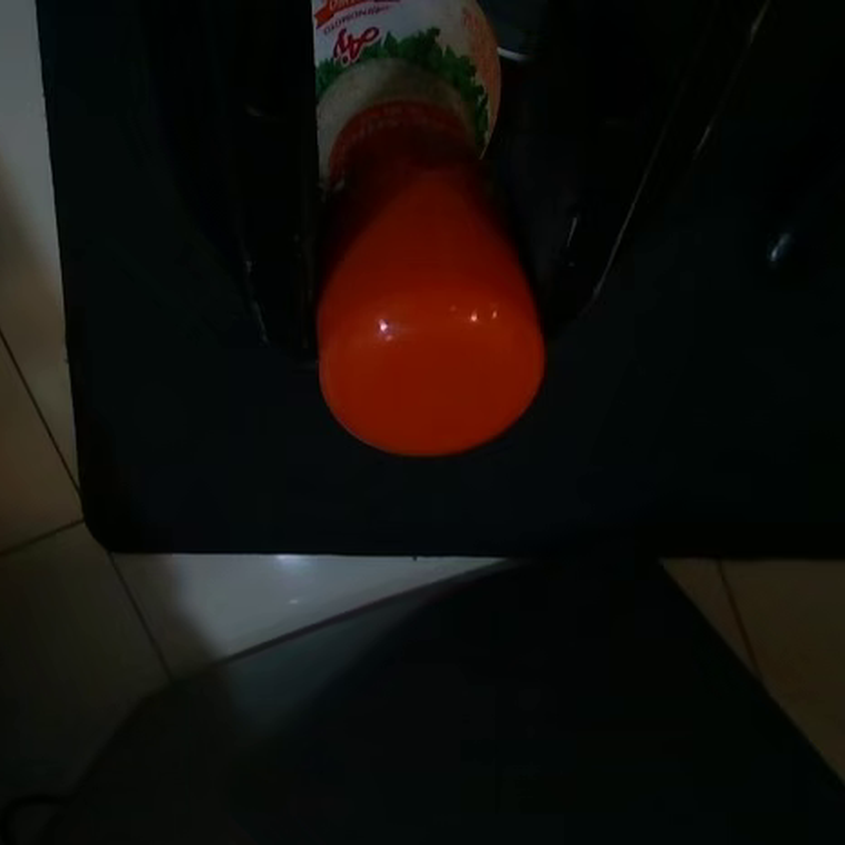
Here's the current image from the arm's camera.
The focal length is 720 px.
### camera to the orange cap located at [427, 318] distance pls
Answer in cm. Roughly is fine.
Looks like 7 centimeters.

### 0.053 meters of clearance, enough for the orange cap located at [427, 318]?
Yes

